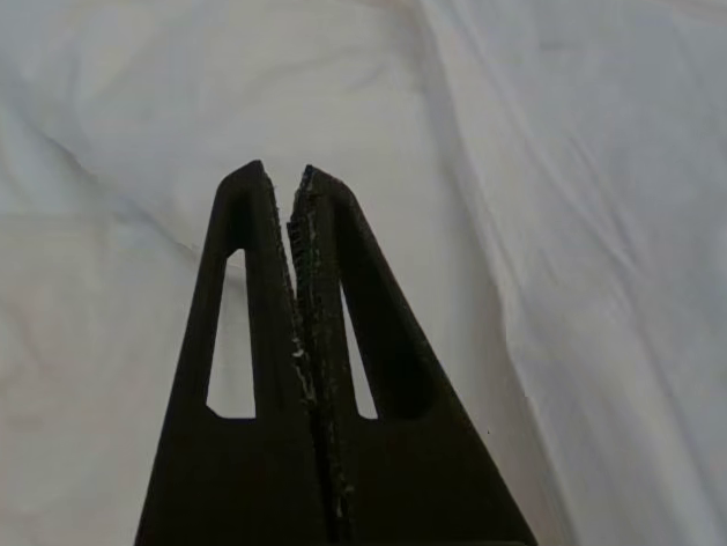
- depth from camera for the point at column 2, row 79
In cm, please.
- Roughly 42.4 cm.
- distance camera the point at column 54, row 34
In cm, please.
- Roughly 40.9 cm.
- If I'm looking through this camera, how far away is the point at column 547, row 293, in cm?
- Roughly 32.0 cm.
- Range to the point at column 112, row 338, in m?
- Roughly 0.369 m.
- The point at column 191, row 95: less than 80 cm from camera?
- Yes.
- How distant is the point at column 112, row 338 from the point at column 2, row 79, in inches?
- Roughly 7.3 in.
